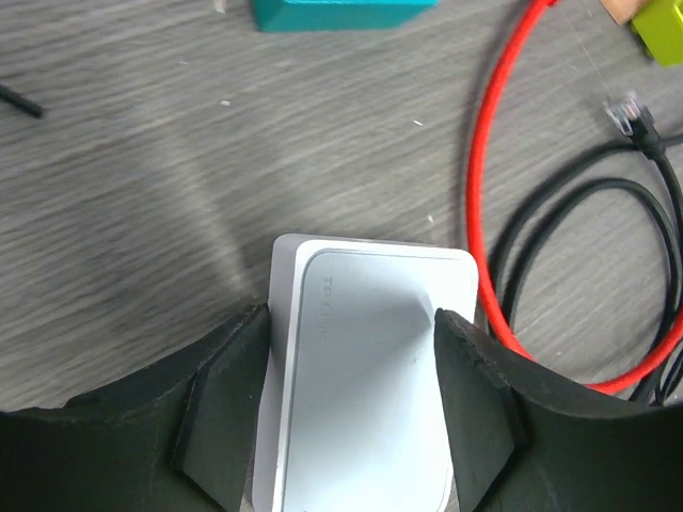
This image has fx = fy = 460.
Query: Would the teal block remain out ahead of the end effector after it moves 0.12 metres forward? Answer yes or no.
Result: no
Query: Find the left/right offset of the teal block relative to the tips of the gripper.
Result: 0.006 metres to the right
